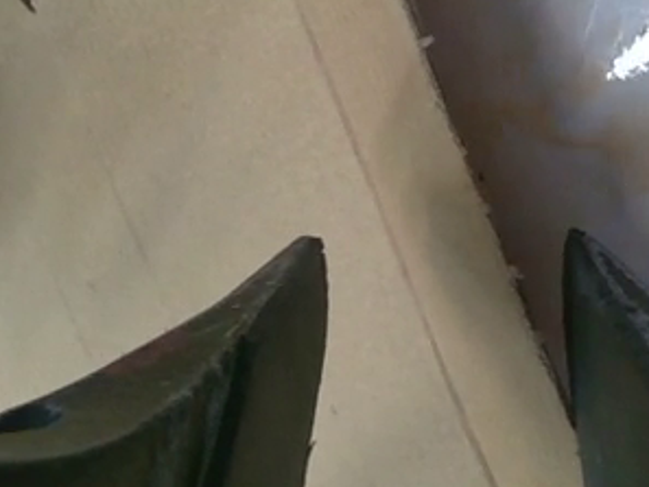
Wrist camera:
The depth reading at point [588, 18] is 13.4 cm.
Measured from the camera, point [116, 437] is 7.4 cm away.
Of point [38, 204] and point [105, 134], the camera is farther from point [38, 204].
